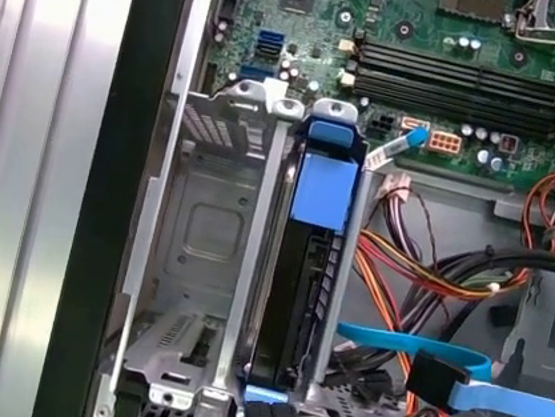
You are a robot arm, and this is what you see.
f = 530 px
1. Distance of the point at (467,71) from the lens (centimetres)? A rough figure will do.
35
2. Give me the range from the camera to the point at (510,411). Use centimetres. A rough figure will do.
16
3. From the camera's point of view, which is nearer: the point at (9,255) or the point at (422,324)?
point at (422,324)
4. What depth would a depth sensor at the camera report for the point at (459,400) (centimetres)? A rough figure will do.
15
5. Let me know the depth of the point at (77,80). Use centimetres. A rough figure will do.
36
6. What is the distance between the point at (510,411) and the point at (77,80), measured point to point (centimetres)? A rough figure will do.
33
